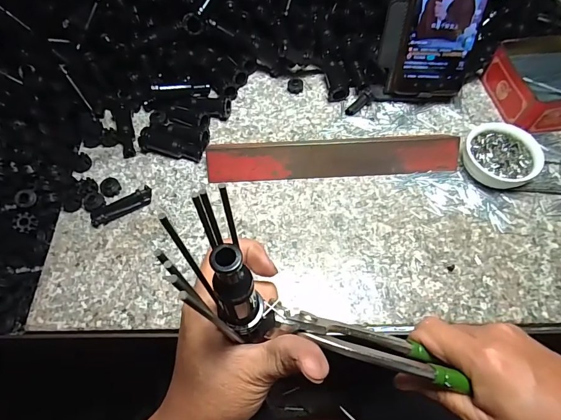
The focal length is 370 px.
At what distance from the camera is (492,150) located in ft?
1.28

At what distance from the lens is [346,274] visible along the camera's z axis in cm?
33.2

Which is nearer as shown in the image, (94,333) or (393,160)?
(94,333)

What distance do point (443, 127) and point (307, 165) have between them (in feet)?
0.56

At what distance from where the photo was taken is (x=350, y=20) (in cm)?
44.6

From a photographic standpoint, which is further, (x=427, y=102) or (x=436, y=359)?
(x=427, y=102)

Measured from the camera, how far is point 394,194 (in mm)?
376

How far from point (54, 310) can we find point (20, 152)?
16.2 centimetres

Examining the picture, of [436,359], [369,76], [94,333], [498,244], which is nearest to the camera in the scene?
[436,359]

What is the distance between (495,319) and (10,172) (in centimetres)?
47.0

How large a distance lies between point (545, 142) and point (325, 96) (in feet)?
0.83

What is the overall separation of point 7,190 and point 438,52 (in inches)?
18.20

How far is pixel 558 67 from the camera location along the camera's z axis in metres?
0.45

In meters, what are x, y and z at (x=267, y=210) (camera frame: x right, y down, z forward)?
(-0.013, 0.001, 0.365)

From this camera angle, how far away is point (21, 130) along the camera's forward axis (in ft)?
1.22

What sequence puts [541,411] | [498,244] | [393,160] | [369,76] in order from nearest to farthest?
[541,411], [498,244], [393,160], [369,76]

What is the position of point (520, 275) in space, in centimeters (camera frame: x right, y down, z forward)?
(21.8, 5.9, 33.4)

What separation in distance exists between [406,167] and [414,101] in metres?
0.10

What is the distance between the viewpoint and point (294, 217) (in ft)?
1.19

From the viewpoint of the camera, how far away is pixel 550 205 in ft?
1.22

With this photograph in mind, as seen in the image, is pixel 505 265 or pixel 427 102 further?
pixel 427 102

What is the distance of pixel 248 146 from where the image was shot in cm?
37.1

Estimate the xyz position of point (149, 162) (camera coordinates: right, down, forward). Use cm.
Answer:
(-14.2, -5.1, 39.4)
